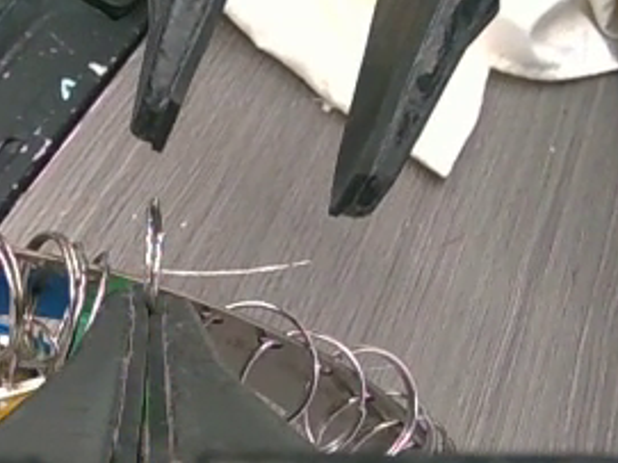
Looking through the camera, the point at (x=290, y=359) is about 37.7 centimeters away.
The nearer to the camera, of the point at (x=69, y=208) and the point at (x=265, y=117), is the point at (x=69, y=208).
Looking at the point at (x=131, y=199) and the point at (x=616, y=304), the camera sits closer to the point at (x=131, y=199).
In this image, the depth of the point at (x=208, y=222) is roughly 41.6 centimeters.
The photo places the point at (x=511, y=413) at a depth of 42.2 centimeters.
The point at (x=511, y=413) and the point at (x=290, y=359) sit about 11.1 centimeters from each other.
